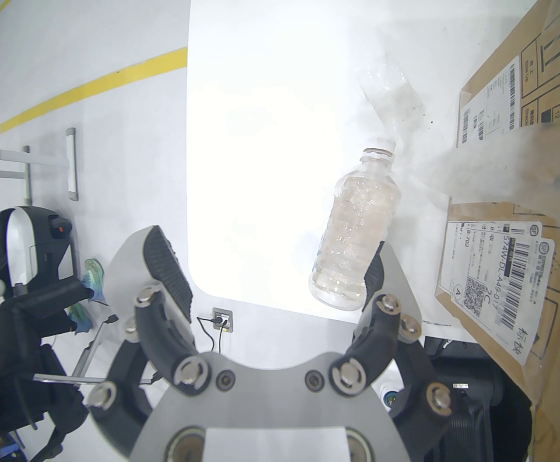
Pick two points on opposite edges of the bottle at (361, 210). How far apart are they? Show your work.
Real span ≈ 17.8 cm
Opposite edges: (329, 305), (386, 139)
Span in the image = √((386 - 329)² + (305 - 139)²) = 176 px
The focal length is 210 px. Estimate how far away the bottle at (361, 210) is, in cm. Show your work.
Depth = focal length · real span / span in the image = 210 · 17.8 / 176 = 21.2 cm
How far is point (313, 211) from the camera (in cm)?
27.5
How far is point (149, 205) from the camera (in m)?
1.12
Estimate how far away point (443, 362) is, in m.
0.55
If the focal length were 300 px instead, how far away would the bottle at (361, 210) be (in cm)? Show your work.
Depth = focal length · real span / span in the image = 300 · 17.8 / 176 = 30.3 cm
